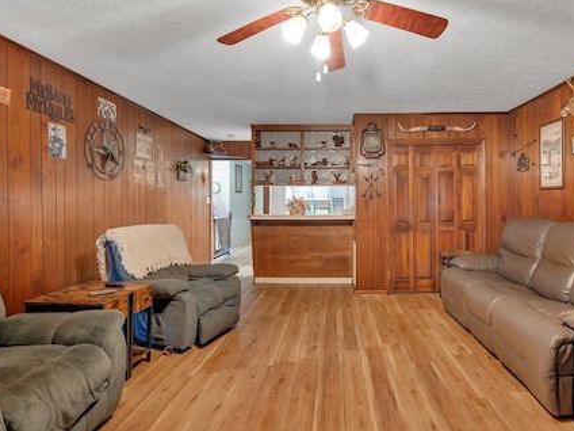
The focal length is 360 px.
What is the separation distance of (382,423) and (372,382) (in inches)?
17.9

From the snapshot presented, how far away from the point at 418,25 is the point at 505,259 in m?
2.85

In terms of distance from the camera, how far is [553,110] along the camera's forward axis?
3.45 m

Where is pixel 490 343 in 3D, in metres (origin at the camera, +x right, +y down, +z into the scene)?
(1.62, 1.01, 2.64)

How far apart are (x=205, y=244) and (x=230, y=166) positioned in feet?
10.4

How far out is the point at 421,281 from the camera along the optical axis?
4704 mm

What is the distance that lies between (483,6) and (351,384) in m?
2.56

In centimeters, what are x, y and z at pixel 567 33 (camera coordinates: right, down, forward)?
(198, -128, 225)

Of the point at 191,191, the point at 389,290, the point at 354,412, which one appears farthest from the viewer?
the point at 191,191

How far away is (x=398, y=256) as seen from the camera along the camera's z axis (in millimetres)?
4758

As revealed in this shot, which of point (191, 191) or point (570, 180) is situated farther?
point (191, 191)

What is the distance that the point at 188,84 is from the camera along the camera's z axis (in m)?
3.68

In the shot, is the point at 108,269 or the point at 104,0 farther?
the point at 108,269

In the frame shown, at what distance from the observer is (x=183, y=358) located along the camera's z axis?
9.93ft

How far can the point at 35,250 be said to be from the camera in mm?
3097

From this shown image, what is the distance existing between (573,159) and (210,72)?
358 centimetres

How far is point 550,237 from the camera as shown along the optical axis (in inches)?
118

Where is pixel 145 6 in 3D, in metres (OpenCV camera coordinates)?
(-0.82, -1.24, 2.24)

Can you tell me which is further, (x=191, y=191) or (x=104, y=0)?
(x=191, y=191)

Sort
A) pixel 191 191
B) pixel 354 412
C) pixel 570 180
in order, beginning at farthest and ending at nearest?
pixel 191 191 → pixel 570 180 → pixel 354 412

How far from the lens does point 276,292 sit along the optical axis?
16.7 feet

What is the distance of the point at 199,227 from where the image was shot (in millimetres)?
6429

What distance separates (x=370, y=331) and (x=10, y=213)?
3.06 metres
